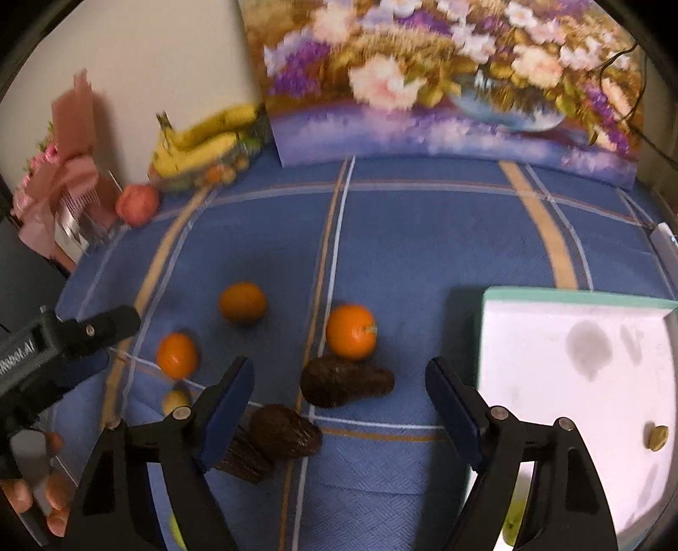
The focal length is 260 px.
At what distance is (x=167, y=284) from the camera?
9.77 inches

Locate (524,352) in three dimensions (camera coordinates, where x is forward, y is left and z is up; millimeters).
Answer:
(143, -130, -43)

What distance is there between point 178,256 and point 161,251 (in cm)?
4.6

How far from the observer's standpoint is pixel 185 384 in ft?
0.60

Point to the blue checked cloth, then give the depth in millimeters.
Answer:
[423, 237], 209 millimeters

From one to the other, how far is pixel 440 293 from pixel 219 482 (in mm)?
216

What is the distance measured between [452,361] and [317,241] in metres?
0.15

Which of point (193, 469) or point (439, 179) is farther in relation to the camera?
point (439, 179)

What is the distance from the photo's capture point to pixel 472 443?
6.2 cm

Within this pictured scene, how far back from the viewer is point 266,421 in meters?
0.13

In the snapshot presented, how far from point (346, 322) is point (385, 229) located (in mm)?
107

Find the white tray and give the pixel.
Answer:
(581, 407)

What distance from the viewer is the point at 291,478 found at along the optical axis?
13.4cm

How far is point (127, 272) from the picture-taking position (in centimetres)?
28.6

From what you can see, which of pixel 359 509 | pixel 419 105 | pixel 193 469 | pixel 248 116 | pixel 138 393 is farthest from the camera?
pixel 248 116

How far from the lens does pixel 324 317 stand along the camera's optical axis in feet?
0.63

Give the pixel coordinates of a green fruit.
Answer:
(514, 519)

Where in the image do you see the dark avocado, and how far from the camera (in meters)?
(345,381), 0.141 meters

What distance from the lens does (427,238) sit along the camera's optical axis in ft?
0.68

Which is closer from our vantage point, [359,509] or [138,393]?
[359,509]

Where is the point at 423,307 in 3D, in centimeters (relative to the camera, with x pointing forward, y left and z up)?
(17.8, -6.1, -1.2)
